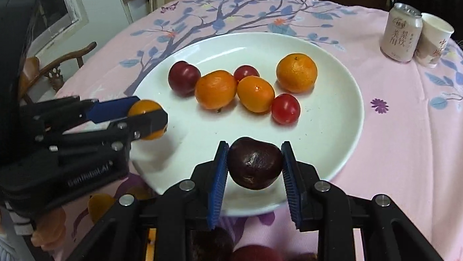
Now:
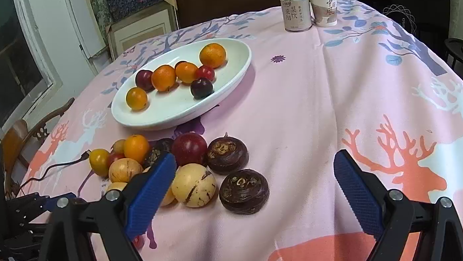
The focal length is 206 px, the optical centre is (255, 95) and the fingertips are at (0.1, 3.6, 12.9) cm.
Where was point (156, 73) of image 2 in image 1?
[207, 82]
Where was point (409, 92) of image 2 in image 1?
out of view
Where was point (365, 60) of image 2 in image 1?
out of view
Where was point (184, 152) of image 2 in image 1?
out of view
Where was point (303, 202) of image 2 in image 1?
out of view
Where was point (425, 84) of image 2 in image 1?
out of view
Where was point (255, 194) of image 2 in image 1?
out of view
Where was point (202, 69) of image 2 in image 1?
[283, 102]
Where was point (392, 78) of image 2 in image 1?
out of view
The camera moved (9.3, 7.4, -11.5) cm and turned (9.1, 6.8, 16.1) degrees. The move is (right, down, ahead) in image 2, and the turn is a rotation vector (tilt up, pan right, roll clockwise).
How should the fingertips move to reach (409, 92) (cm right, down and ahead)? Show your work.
Match in image 1: out of view, so can't triangulate
Estimated depth ≈ 21.0 cm
Right of the camera ≈ 19.9 cm
Down from the camera ≈ -0.5 cm
Offset = (right, down, depth) − fingertips = (19.9, -0.5, 21.0) − (0.1, 3.6, 12.9) = (19.8, -4.1, 8.1) cm
If I closed now, would that point be between the fingertips? no
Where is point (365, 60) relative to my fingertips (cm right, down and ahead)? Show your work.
Match in image 1: out of view, so can't triangulate
Estimated depth ≈ 28.0 cm
Right of the camera ≈ 16.8 cm
Down from the camera ≈ -5.4 cm
Offset = (right, down, depth) − fingertips = (16.8, -5.4, 28.0) − (0.1, 3.6, 12.9) = (16.7, -9.0, 15.1) cm
If I closed now, would that point be between the fingertips? no
